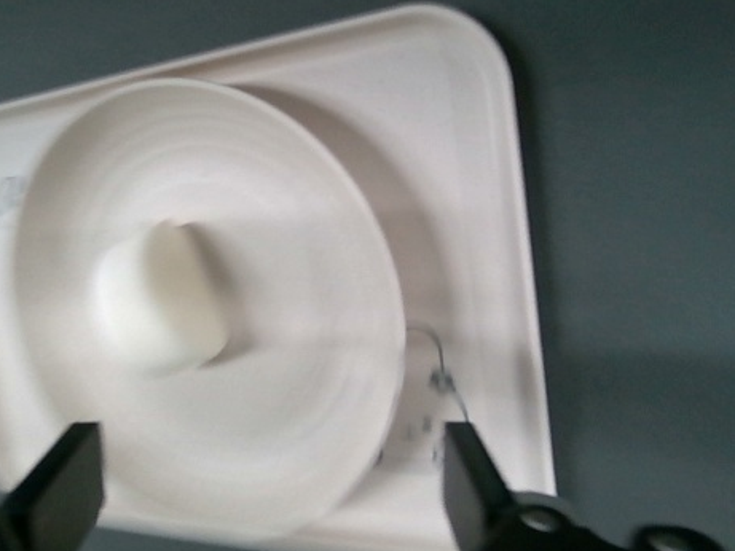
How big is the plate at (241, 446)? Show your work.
Actual size: about 21.0 cm
Edge pixels: (77, 121), (348, 493)
Apparent size = sqrt((348 - 77)^2 + (493 - 121)^2) = 460 px
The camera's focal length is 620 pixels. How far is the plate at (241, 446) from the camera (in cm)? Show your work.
Depth = focal length * actual size / apparent size = 620 * 21.0 / 460 = 28.3 cm
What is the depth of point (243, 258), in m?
0.279
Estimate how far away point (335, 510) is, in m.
0.282
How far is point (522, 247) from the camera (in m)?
0.234
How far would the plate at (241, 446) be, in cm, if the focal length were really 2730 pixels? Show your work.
Depth = focal length * actual size / apparent size = 2730 * 21.0 / 460 = 124.6 cm
